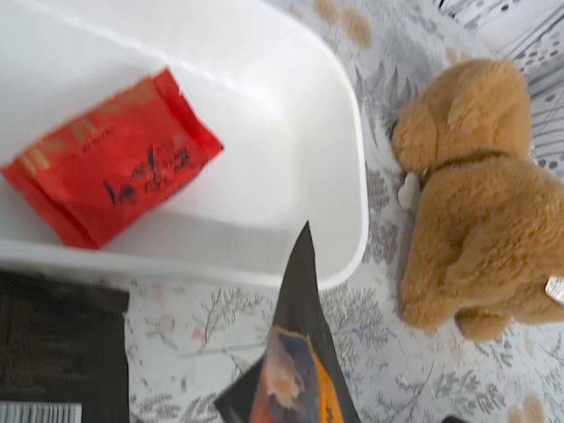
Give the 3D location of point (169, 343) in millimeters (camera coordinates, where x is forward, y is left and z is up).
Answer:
(241, 61, -70)

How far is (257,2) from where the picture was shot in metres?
0.27

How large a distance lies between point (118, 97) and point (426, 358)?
30.1 cm

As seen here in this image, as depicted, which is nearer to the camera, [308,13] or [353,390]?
[353,390]

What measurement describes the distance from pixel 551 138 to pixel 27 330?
0.76 m

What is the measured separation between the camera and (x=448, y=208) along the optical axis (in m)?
0.35

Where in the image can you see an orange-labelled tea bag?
[292,403]

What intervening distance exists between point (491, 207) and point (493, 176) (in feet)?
0.08

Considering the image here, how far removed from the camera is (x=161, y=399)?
231mm

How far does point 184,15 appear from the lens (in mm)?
272

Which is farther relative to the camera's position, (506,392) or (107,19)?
(506,392)

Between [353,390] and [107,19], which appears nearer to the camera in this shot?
[107,19]

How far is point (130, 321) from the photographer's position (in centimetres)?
23.3

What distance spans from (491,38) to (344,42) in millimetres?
341

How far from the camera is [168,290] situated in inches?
9.84

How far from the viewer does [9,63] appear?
0.788 ft

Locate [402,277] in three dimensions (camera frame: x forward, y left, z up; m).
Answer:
(0.373, -0.109, -0.056)

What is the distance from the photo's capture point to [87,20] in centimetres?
26.6
